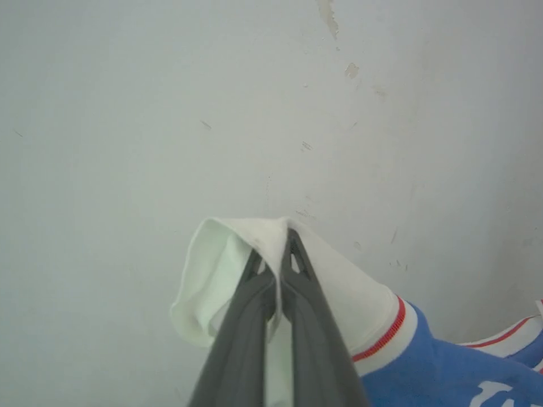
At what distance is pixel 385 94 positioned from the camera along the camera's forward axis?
33.0 centimetres

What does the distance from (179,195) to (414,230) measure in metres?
0.34

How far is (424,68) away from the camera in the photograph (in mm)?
322

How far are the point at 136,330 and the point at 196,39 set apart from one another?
0.41 m

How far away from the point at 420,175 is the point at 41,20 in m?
0.47

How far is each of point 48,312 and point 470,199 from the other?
2.061 feet

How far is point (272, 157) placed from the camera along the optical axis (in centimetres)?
34.6

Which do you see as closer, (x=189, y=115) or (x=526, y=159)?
(x=189, y=115)

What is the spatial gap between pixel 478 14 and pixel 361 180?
242 mm

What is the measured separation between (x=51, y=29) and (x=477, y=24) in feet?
1.55

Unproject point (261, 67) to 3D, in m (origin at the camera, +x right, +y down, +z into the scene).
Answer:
(-0.012, -0.151, 0.308)

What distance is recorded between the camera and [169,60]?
0.30 m

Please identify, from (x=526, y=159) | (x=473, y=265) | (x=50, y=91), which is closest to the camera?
(x=50, y=91)

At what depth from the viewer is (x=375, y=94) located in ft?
1.08

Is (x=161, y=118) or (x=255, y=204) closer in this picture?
(x=161, y=118)

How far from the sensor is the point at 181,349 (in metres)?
0.46

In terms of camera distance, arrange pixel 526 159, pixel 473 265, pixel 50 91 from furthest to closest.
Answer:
pixel 473 265 > pixel 526 159 > pixel 50 91

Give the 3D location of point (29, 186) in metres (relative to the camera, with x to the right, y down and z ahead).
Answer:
(-0.280, -0.019, 0.330)

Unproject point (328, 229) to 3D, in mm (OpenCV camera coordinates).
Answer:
(80, 37, 391)

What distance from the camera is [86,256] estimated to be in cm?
37.3

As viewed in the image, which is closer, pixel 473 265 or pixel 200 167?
pixel 200 167

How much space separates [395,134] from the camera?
349 millimetres

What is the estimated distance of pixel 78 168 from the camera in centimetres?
32.9
